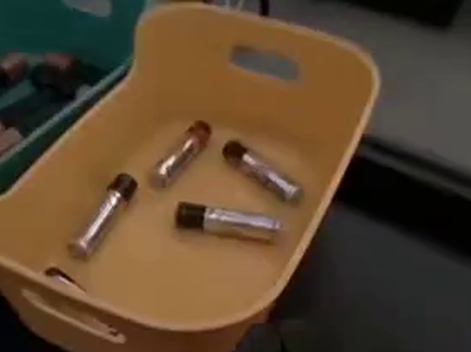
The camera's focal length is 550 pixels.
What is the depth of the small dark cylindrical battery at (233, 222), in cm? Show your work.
Real size ≈ 4.5 cm
Edge pixels: (175, 214), (282, 230)
Size in the image = √((282 − 175)² + (230 − 214)²) = 108 px
Distance = focal length × real size / size in the image = 550 × 4.5 / 108 = 22.9 cm
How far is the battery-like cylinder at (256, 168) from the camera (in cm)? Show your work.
Real size ≈ 4.5 cm
Edge pixels: (224, 145), (301, 199)
Size in the image = √((301 − 224)² + (199 − 145)²) = 94 px
Distance = focal length × real size / size in the image = 550 × 4.5 / 94 = 26.3 cm
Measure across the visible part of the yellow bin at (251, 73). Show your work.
Real size ≈ 15.8 cm
Edge pixels: (34, 330), (308, 29)
Size in the image = √((308 − 34)² + (330 − 29)²) = 407 px
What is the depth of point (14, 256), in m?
0.198
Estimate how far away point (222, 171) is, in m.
0.255
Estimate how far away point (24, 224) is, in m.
0.203
